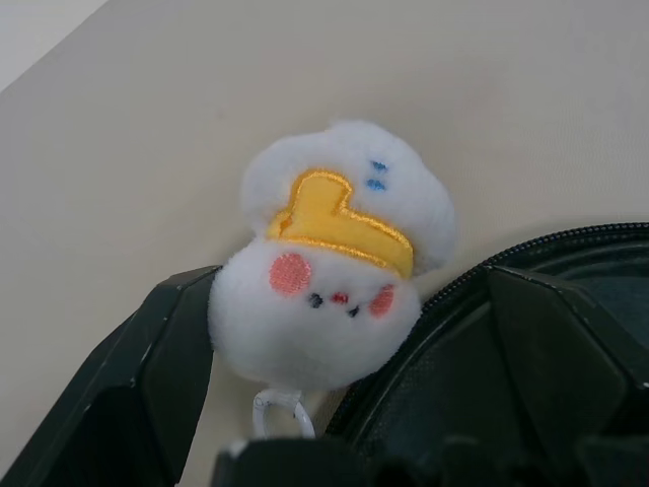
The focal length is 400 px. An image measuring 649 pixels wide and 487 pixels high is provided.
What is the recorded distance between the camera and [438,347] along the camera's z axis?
101mm

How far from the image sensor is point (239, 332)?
0.083m

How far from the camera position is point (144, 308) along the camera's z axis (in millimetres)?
72

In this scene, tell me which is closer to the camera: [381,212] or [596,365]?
[596,365]

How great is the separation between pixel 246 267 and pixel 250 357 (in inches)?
0.74

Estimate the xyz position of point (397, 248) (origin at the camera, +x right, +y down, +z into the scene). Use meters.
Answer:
(0.016, 0.001, 0.088)

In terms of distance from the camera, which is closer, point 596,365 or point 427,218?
point 596,365

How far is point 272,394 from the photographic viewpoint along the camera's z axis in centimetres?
10.3

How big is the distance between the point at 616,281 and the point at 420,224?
53 millimetres

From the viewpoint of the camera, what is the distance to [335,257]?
0.082 meters

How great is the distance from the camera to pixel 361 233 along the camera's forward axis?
0.085m

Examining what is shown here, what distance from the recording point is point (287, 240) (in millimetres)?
85

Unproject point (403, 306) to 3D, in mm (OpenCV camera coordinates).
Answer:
(17, 14, 88)

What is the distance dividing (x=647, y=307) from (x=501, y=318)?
3.7 centimetres

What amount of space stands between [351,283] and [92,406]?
49 millimetres

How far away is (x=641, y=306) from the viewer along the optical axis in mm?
94

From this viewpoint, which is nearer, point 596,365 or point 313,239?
point 596,365

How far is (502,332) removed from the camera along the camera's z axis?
0.089m

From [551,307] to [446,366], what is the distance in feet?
0.109

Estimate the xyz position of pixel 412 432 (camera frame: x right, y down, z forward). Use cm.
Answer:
(2.1, 4.4, 9.4)

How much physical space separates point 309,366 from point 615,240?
0.084 metres
